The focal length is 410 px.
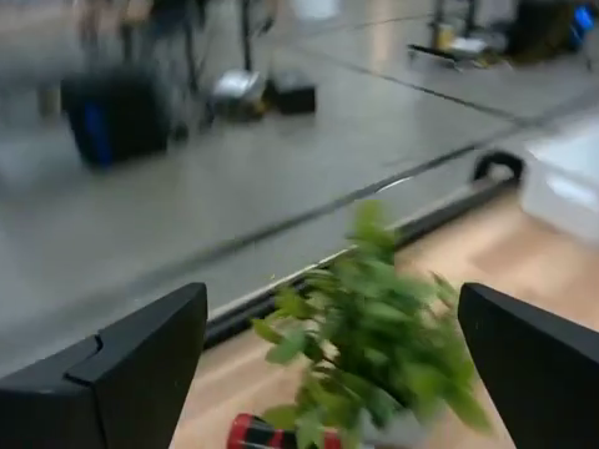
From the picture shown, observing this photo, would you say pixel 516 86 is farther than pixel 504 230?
Yes

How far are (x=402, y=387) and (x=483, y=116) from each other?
3.362 m

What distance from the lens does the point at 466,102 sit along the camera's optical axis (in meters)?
3.348

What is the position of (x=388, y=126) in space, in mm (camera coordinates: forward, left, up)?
(3042, -669, 734)

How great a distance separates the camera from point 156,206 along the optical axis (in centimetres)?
225.0

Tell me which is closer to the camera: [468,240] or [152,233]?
[468,240]

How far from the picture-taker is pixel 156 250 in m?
1.947

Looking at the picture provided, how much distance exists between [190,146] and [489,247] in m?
2.643

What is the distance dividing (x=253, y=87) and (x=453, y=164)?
172.1 cm

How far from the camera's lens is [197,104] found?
3.236 m

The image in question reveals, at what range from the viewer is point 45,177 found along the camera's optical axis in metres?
2.519

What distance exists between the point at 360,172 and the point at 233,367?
87.99 inches

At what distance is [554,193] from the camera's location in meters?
0.482

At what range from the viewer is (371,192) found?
2.316m

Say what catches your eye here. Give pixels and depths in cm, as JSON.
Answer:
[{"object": "potted plant", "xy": [376, 326], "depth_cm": 22.1}]

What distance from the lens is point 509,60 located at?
162.08 inches

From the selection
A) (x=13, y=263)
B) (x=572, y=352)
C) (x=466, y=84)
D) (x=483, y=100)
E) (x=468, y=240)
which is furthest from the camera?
(x=466, y=84)

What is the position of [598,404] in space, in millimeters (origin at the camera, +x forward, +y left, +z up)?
(64, -48, -29)
